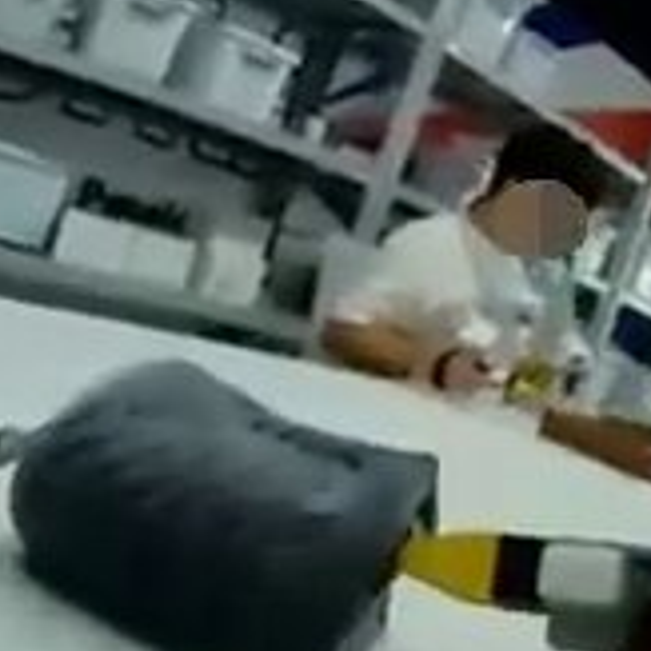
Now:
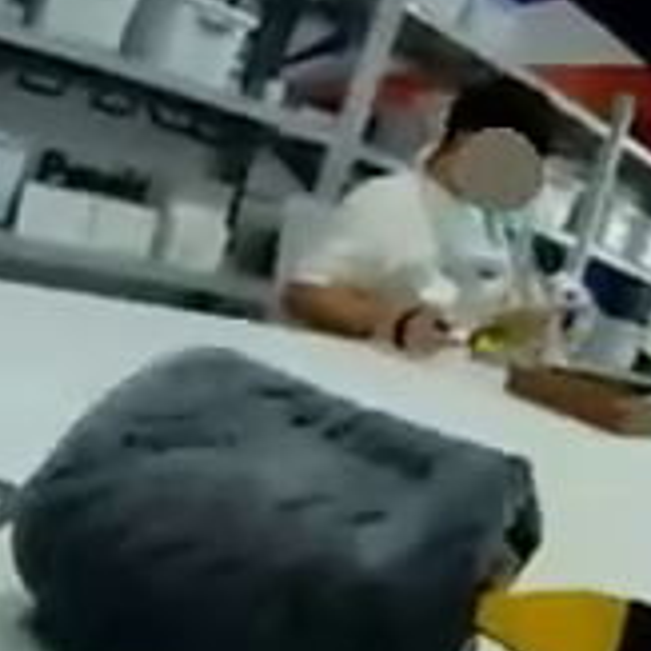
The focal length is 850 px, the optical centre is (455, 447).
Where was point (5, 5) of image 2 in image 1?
[52, 32]
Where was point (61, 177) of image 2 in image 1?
[101, 205]
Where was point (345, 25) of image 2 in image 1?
[386, 65]
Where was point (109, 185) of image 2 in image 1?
[148, 215]
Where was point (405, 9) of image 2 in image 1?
[446, 51]
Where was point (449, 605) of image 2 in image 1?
moved
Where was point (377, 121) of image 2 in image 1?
[415, 162]
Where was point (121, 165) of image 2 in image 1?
[161, 196]
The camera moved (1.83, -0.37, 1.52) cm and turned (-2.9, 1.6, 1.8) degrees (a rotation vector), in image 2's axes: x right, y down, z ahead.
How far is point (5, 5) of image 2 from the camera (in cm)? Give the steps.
Same point in image 1: (52, 32)
Lens distortion: too large to triangulate
Depth ≈ 186.2 cm
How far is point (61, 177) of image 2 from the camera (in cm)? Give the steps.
Same point in image 1: (101, 205)
Lens distortion: too large to triangulate
Depth ≈ 262.0 cm
